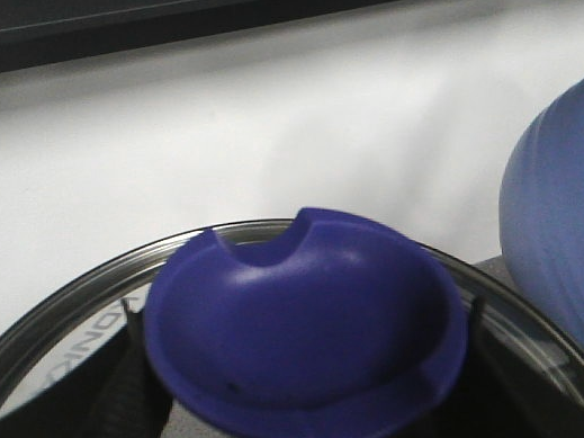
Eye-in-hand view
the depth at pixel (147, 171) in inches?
15.6

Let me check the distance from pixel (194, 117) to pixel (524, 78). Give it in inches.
11.1

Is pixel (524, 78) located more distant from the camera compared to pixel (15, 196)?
Yes.

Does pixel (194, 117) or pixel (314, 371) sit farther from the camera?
pixel (194, 117)

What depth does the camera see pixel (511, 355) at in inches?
3.8

